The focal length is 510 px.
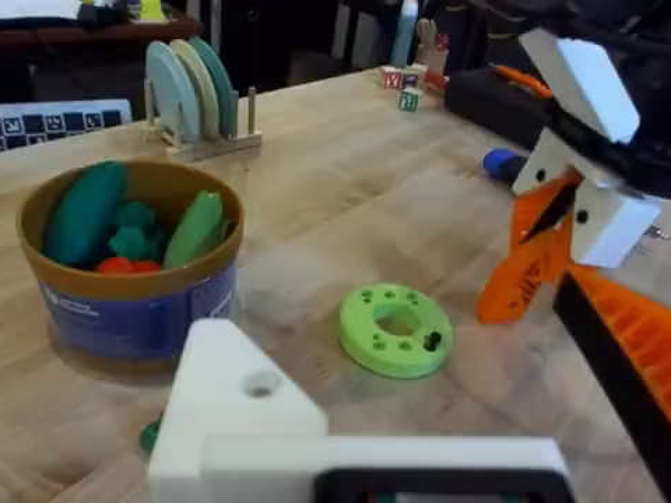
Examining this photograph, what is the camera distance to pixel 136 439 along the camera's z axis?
0.986ft

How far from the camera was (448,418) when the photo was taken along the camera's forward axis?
13.75 inches

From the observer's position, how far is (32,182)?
1.664 ft

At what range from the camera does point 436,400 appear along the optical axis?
36.0 centimetres

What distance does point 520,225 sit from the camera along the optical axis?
413mm

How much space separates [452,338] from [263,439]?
13.45 inches

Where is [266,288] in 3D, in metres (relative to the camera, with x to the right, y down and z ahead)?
(-0.059, 0.031, 0.431)

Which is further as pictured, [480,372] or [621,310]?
[480,372]

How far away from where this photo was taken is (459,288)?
47.3 centimetres

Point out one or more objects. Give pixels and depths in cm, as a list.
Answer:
- green disc (393, 329): 40.8 cm

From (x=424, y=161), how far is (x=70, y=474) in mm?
550

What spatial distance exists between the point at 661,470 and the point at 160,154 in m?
0.575

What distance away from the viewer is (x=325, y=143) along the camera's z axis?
690mm

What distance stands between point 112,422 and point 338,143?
19.08 inches

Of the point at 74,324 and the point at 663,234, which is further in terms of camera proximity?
the point at 663,234

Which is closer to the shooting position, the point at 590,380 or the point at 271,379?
the point at 271,379

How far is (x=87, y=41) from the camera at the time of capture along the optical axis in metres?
1.323

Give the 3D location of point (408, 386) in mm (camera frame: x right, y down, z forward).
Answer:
(53, 97, 367)
